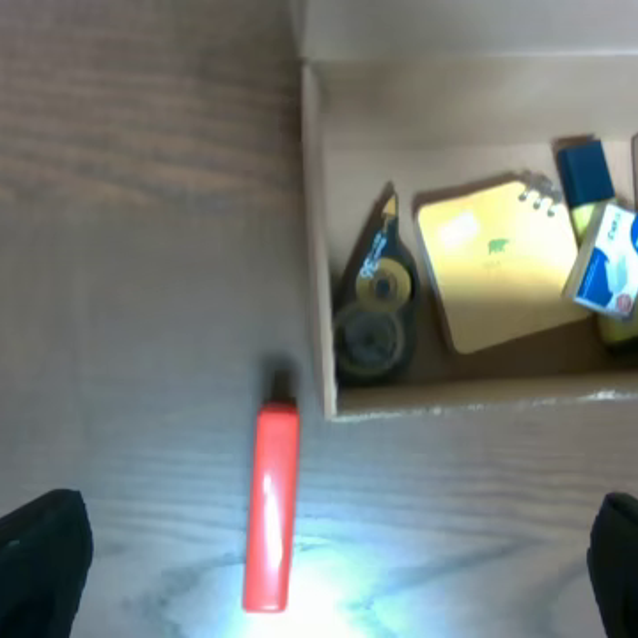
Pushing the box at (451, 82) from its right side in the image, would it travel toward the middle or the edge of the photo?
the middle
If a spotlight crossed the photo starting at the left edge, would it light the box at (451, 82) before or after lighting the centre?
after
